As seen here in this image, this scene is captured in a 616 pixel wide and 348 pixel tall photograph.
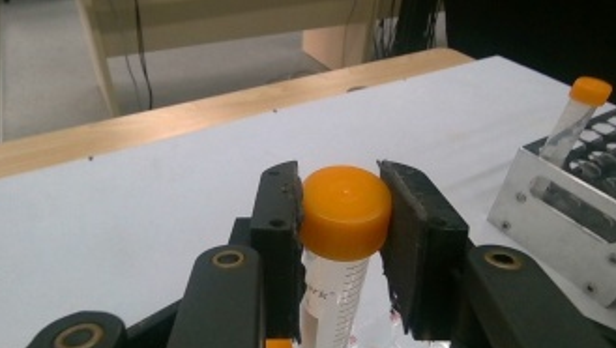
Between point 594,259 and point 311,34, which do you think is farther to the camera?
point 311,34

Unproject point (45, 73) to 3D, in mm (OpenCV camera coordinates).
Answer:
(-1369, -523, 2096)

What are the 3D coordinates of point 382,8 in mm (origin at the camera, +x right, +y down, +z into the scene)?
(325, -720, 1806)

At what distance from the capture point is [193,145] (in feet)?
1.339

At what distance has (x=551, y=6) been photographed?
1.146 metres

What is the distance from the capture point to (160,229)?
12.34 inches

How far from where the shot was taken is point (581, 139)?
1.029 feet

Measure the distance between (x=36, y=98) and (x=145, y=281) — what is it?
6.677ft

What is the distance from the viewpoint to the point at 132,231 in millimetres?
309

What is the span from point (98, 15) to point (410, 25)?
3.580ft

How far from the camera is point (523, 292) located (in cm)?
6.2

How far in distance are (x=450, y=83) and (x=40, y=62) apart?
7.847ft

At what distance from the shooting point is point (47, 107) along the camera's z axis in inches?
71.45

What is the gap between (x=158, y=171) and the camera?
1.214ft

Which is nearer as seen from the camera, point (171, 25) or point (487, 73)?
point (487, 73)

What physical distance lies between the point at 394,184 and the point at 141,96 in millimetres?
1765

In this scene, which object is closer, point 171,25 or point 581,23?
point 581,23

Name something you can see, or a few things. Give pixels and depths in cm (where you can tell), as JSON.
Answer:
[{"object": "metal rack", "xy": [603, 210], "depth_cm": 26.3}, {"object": "clear graduated tube", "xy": [337, 212]}]
